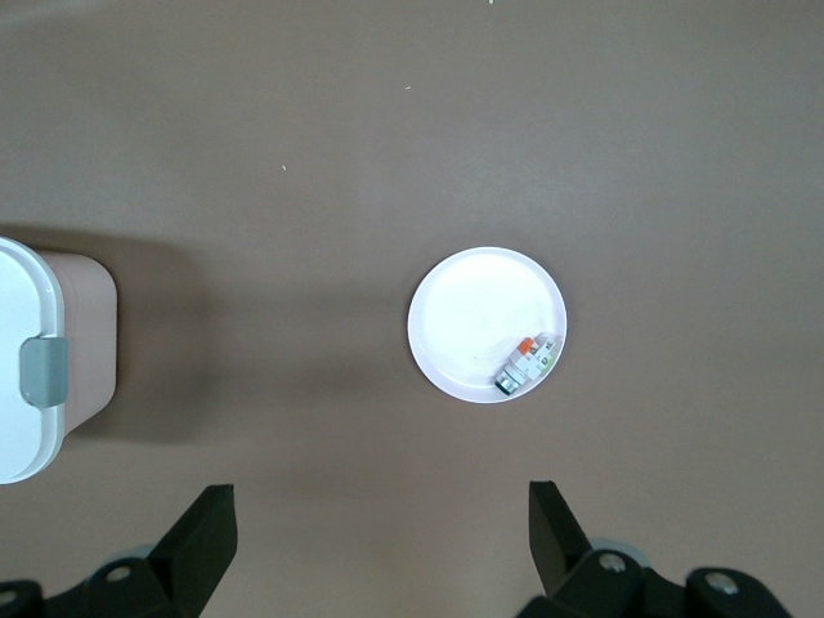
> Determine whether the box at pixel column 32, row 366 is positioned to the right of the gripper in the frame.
No.
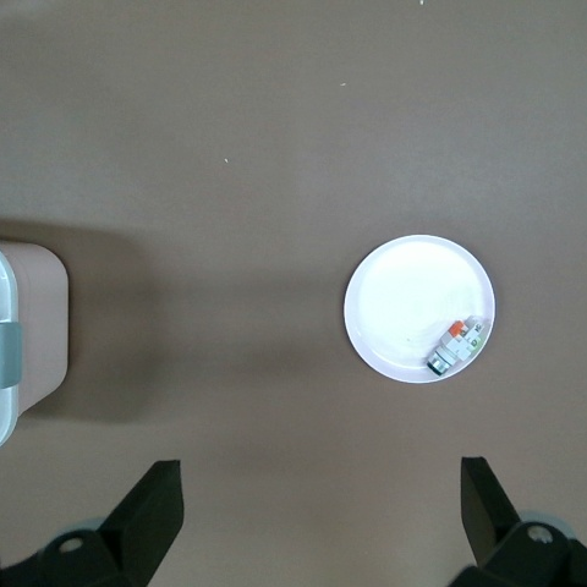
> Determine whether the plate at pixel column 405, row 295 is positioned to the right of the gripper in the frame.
Yes.
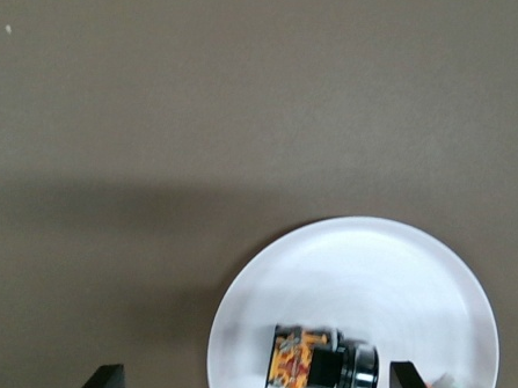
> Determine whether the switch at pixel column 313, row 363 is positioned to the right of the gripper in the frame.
Yes.
